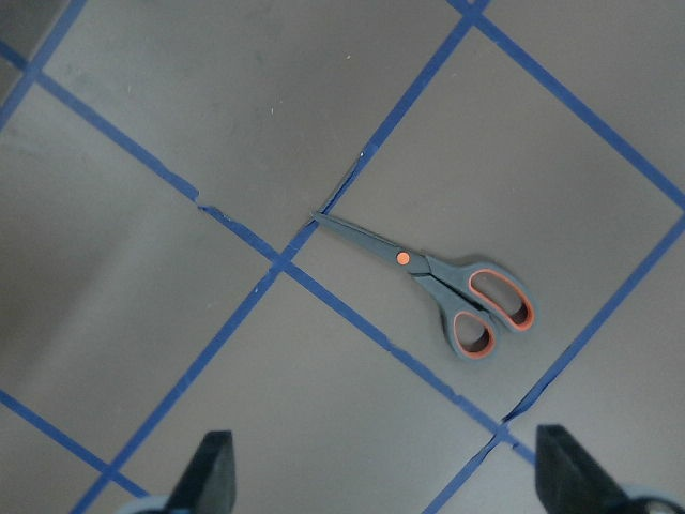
How far above or below the gripper's pointing line does the scissors near column 478, row 293 sit in the in-hand camera? (in centimetres) Just the number. Positive means up.
0.5
Ignoring left-right and up-down, how far ahead of the fingers along the gripper's axis is the scissors near column 478, row 293? (in centimetres) Just the number.
24.1
Identify whether the scissors near column 478, row 293 is left or right of the gripper in the image.
right
